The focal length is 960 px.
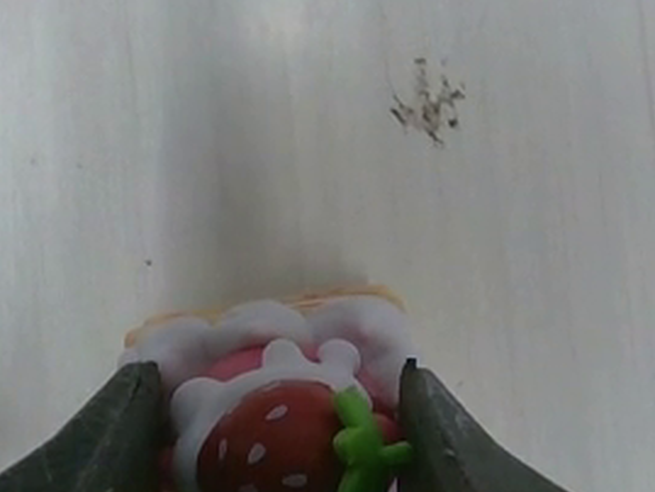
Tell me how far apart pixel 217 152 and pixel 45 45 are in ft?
0.13

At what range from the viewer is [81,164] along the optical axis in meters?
0.19

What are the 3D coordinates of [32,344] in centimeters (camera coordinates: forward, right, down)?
(18.1, -5.7, 1.9)

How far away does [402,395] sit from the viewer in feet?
0.42

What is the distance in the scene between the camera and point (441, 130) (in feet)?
0.67

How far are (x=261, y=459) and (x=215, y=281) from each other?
0.07 m

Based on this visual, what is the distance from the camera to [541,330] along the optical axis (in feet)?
0.66

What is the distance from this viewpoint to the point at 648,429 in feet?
0.66

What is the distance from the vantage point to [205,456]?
12.7cm

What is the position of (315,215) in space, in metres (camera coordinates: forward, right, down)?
(0.195, -0.003, -0.006)

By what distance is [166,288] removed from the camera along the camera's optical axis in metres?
0.19

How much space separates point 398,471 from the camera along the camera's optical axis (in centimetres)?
12.7

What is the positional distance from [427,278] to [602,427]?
0.157 ft

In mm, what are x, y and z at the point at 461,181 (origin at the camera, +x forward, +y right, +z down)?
(202, 28, -13)

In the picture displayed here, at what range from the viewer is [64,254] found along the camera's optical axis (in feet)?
0.61

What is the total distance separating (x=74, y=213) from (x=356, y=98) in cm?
6.2

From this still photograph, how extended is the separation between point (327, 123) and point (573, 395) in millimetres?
76

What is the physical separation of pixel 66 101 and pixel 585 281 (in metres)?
0.11
